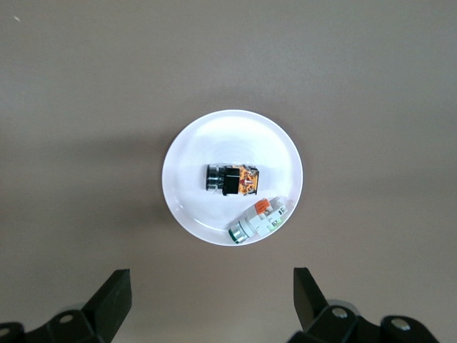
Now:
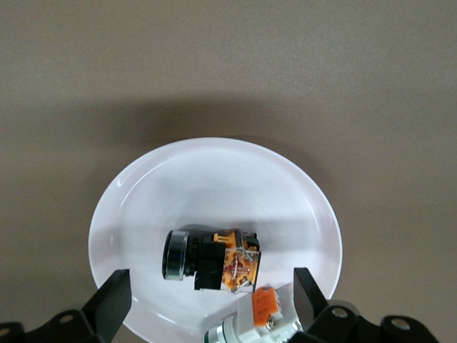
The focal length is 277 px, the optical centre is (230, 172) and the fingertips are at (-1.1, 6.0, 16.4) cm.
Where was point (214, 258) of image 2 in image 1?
[234, 177]
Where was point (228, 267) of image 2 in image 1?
[242, 180]
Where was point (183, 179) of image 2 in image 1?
[213, 136]
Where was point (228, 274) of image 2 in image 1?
[241, 184]
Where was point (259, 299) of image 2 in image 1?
[259, 205]
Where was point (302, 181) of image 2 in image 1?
[282, 136]
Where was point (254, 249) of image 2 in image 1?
[255, 171]
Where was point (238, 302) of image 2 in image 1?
[246, 211]
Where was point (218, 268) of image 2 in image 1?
[236, 181]
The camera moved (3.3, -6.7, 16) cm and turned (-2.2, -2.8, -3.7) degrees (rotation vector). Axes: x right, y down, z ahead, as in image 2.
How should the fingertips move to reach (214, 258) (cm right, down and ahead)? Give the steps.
Match in image 1: (234, 177)
Lens distortion: small
With the camera's turn undone = (234, 177) rotated by (2.2, 2.8, 3.7) degrees = (248, 167)
Parallax in y = 167 - 258 = -91 px
Pixels from centre = 167 - 172 = -5 px
Depth = (focal length * move down - pixels from centre * move ahead) / parallax = (277 * (-6.7) - (-5) * 16) / (-91) = (-1855.9 - (-80)) / (-91) = -1775.9 / (-91) = 19.5 cm
Right of the camera = (x - centre x) * depth / focal length = (214 - 230) * 19.5 / 277 = -1.1 cm
Down from the camera = (y - centre y) * depth / focal length = (258 - 172) * 19.5 / 277 = 6.1 cm
Offset = (right, down, depth) - fingertips = (-1.1, 6.1, 19.5) - (-1.1, 6.0, 16.4) = (0.0, 0.1, 3.1) cm
Between the fingers? no
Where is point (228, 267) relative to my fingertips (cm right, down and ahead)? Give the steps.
Match in image 1: (242, 180)
Lens distortion: small
With the camera's turn undone = (242, 180) rotated by (2.2, 2.8, 3.7) degrees = (255, 171)
Parallax in y = 171 - 267 = -96 px
Pixels from centre = 171 - 172 = -1 px
Depth = (focal length * move down - pixels from centre * move ahead) / parallax = (277 * (-6.7) - (-1) * 16) / (-96) = (-1855.9 - (-16)) / (-96) = -1839.9 / (-96) = 19.2 cm
Right of the camera = (x - centre x) * depth / focal length = (228 - 230) * 19.2 / 277 = -0.1 cm
Down from the camera = (y - centre y) * depth / focal length = (267 - 172) * 19.2 / 277 = 6.6 cm
Offset = (right, down, depth) - fingertips = (-0.1, 6.6, 19.2) - (-1.1, 6.0, 16.4) = (1.0, 0.6, 2.8) cm
Between the fingers? no
